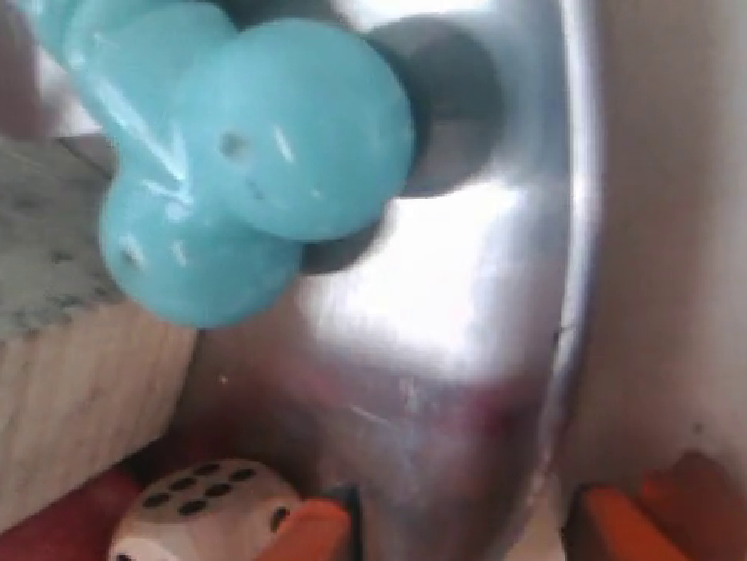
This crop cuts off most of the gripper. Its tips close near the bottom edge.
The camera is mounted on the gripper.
**Question:** What is the Euclidean distance from the gripper fingertips to the die seen at [205, 520]? A rough figure will do. Say it as you would aloud.
**Answer:** Fifty-one millimetres.

